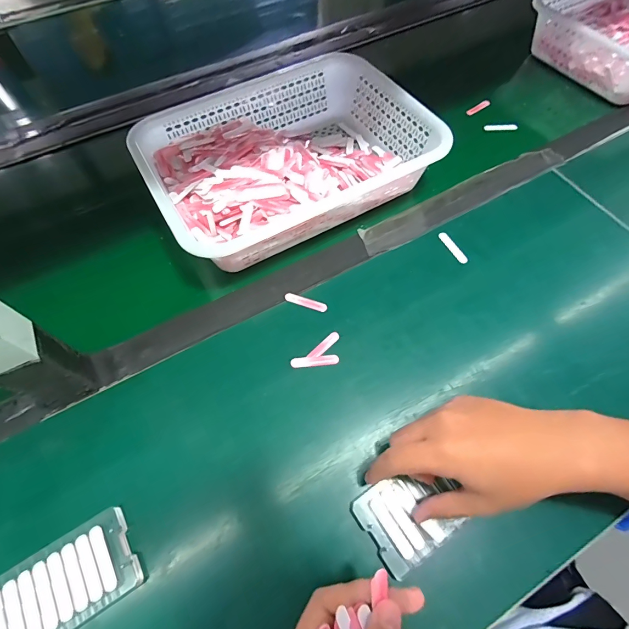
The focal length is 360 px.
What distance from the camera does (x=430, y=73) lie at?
2.937ft

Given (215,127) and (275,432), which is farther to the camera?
(215,127)

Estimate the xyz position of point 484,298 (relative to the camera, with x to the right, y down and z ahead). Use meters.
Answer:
(0.202, -0.019, 0.425)

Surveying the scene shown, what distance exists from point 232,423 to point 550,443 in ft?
0.89

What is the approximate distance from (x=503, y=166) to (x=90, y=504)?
26.25 inches

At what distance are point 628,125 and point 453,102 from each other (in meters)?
0.40

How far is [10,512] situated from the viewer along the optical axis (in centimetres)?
33.5

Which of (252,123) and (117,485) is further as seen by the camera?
(252,123)

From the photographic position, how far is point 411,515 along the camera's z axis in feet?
1.00

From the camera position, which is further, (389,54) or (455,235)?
(389,54)

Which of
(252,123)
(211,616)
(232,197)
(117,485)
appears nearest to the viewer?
(211,616)

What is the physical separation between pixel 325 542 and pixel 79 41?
7.809 feet

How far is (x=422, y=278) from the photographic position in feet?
1.43

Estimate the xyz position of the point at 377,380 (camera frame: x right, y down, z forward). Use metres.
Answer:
(0.068, 0.070, 0.380)

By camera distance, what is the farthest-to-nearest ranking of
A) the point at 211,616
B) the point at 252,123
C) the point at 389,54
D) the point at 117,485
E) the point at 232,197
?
the point at 389,54, the point at 252,123, the point at 232,197, the point at 117,485, the point at 211,616

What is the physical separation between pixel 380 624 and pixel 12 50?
126.7cm

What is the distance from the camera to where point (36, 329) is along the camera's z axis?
31.4cm

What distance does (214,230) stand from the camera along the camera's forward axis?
1.375ft

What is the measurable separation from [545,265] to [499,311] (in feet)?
0.31

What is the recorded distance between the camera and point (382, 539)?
11.99 inches

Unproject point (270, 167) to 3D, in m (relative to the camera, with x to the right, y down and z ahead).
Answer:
(-0.055, -0.185, 0.447)

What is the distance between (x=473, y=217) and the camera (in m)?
0.47

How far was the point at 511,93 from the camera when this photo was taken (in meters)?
0.74
